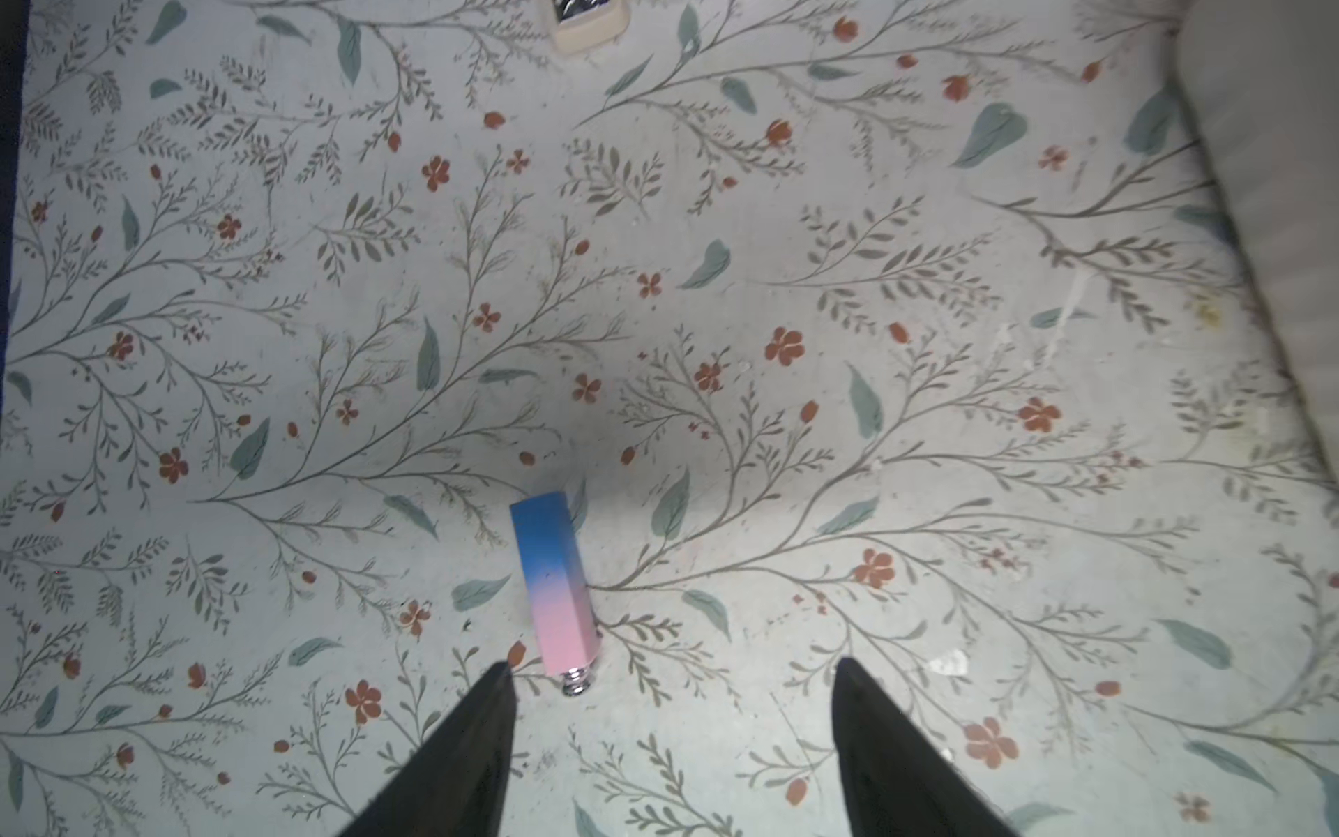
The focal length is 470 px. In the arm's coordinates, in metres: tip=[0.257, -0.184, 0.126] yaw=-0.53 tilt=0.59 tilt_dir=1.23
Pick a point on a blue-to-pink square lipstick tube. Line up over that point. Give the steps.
Blue-to-pink square lipstick tube: pixel (546, 538)
Going straight down, the gripper lands at: (701, 570)
Offset right in the picture: about -0.064 m
Offset up in the picture: about 0.015 m
Picture right, in the arm's axes = (cos(yaw), sin(yaw)) = (cos(-0.53), sin(-0.53)) = (0.863, -0.506)
Picture up, in the arm's axes = (-sin(yaw), cos(yaw)) = (0.506, 0.863)
Move = offset right * picture right + offset up * picture up = -0.064 * (0.863, -0.506) + 0.015 * (0.506, 0.863) = (-0.048, 0.045) m
New position = tip + move = (0.257, -0.184) + (-0.048, 0.045) = (0.209, -0.139) m
Distance to move = sqrt((-0.048)^2 + 0.045^2) = 0.066 m
Already lined up (within 0.02 m)? 0.066 >= 0.02, so no
